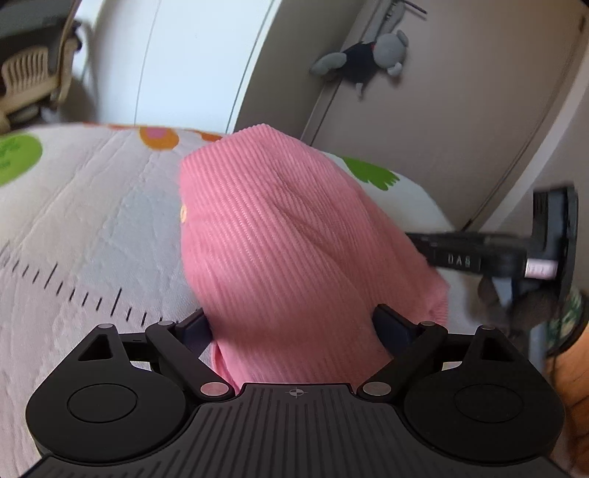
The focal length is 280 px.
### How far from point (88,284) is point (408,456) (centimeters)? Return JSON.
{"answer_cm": 16.9}

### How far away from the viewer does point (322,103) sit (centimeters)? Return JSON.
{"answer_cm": 100.9}

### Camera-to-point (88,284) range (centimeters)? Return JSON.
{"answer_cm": 12.5}

